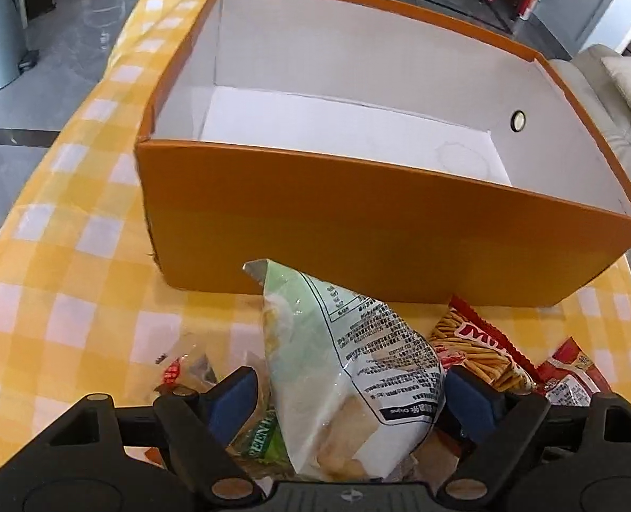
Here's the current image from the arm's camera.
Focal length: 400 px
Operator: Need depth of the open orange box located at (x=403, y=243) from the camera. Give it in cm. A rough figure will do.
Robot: The open orange box located at (x=403, y=243) sits about 19cm away.
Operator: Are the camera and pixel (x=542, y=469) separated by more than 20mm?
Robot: Yes
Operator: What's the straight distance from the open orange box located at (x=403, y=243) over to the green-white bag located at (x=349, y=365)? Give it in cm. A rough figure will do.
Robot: My estimate is 8cm.
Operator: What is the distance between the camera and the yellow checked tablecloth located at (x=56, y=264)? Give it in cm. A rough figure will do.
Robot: Its depth is about 22cm.
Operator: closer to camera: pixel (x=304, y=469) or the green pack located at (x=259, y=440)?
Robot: Looks like pixel (x=304, y=469).
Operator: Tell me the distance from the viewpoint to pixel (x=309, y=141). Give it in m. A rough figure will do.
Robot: The depth is 0.32m.
